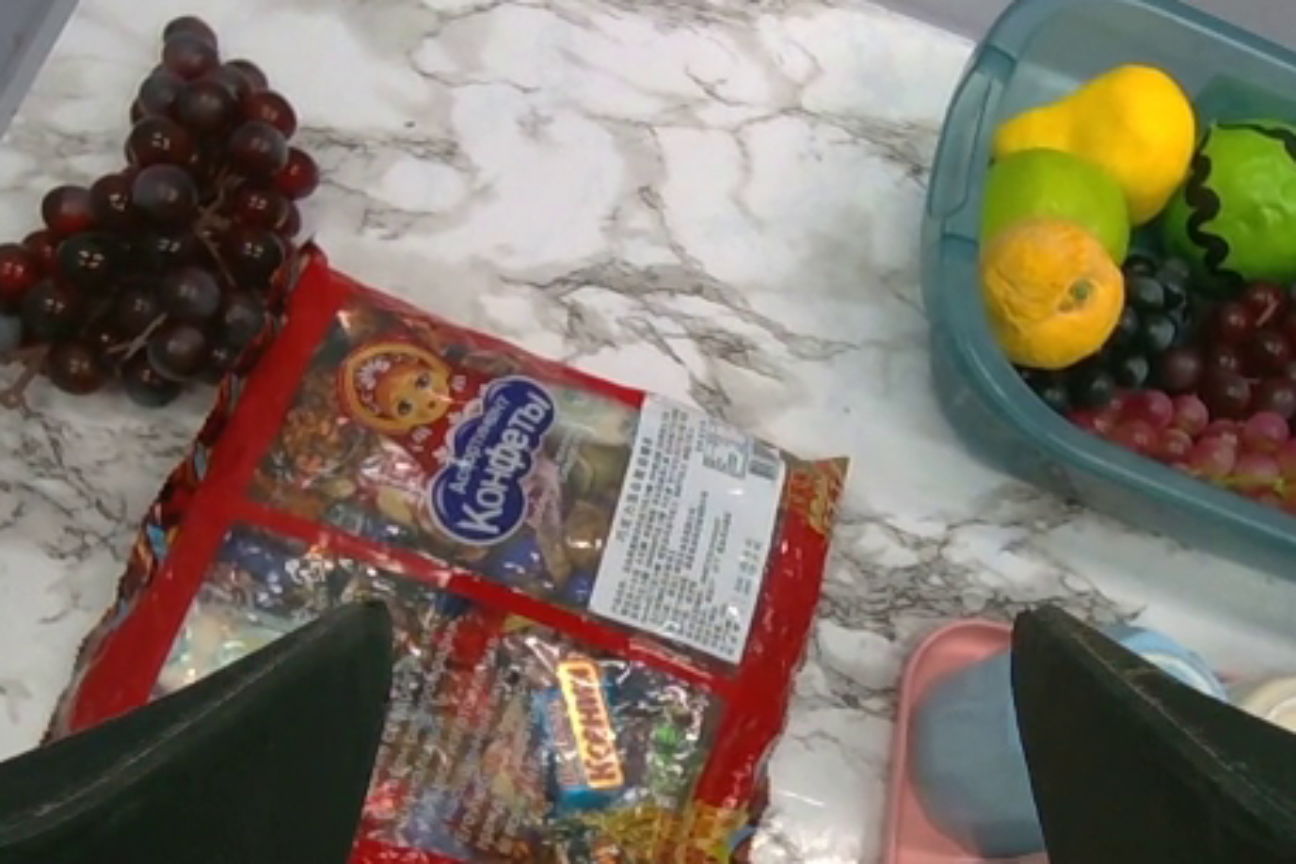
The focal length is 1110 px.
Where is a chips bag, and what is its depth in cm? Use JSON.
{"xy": [597, 563], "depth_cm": 39.0}
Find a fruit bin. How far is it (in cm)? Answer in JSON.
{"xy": [1060, 35], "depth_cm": 50.6}
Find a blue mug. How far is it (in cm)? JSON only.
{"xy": [972, 783], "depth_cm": 40.1}
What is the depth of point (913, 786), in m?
0.440
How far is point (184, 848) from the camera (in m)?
0.096
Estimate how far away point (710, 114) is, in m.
0.525
